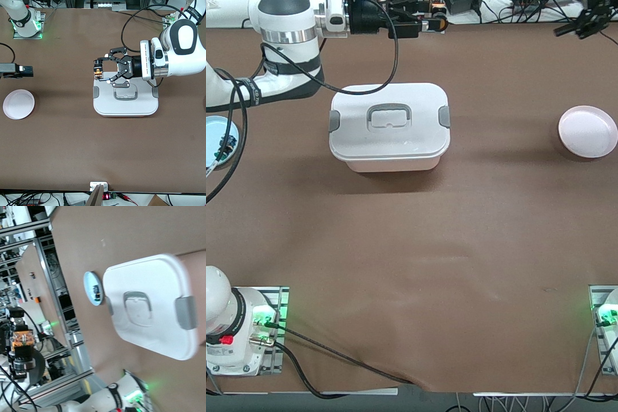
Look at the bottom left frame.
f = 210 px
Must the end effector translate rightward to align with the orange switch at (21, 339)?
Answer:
no
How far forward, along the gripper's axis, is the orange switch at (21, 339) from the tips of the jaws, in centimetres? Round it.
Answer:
approximately 20 cm
